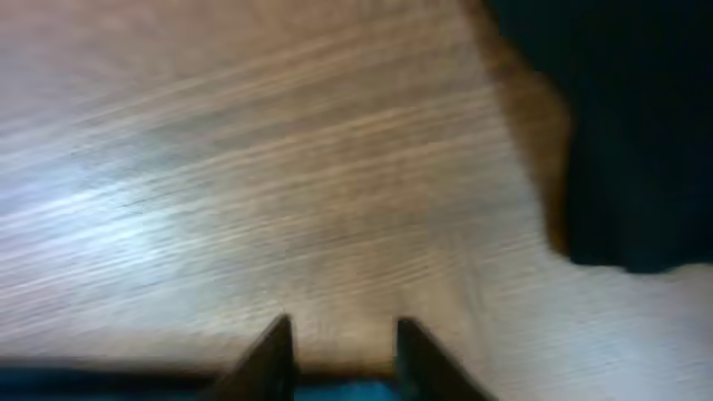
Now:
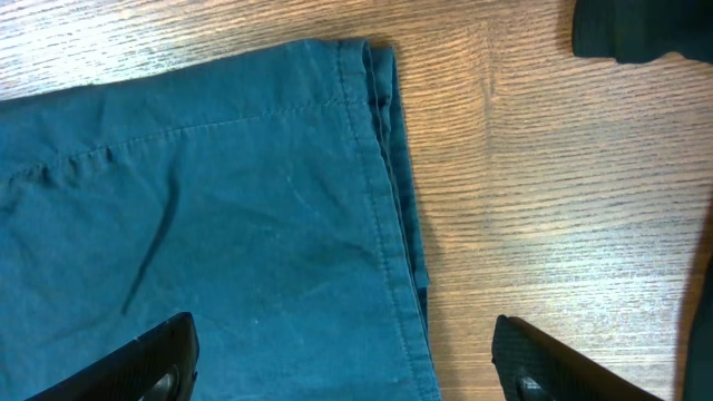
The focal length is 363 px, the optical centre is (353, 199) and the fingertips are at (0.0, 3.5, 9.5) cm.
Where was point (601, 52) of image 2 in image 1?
[602, 263]
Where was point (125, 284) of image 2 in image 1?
out of view
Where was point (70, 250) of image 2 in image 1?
out of view
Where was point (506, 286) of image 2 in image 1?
out of view
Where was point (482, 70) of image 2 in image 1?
[465, 284]
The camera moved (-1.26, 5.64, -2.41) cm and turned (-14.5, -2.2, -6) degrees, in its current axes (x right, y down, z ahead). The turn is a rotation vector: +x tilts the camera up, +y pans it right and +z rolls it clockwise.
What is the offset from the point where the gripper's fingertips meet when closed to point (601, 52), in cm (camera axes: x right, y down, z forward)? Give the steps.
Match in image 1: (602, 263)
Lens distortion: small
Corrected for the turn = (602, 263) rotated by (14.5, 2.2, 6) degrees = (614, 198)
Disparity in y = 198 - 52 = 146 px
Pixels from centre = 198 - 199 = -1 px
Depth = (focal length × move down - pixels from centre × move ahead) / disparity = (363 × 5.64 - (-1) × (-2.41)) / 146 = (2047.32 - 2.41) / 146 = 2044.91 / 146 = 14.0 cm
Right of the camera = (x - centre x) × depth / focal length = (601 - 353) × 14.0 / 363 = 9.6 cm
Down from the camera = (y - centre y) × depth / focal length = (52 - 199) × 14.0 / 363 = -5.7 cm
Offset = (right, down, depth) - fingertips = (9.6, -5.7, 14.0) - (0.0, 3.5, 9.5) = (9.6, -9.2, 4.5) cm
Is that point where the fingertips would close? no
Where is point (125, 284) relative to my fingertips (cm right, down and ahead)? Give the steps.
Match in image 1: out of view, so can't triangulate
Depth ≈ 20.5 cm
Right of the camera ≈ -13.0 cm
Down from the camera ≈ 4.9 cm
Offset = (right, down, depth) - fingertips = (-13.0, 4.9, 20.5) - (0.0, 3.5, 9.5) = (-13.0, 1.4, 11.0) cm
Is that point where the fingertips would close? no
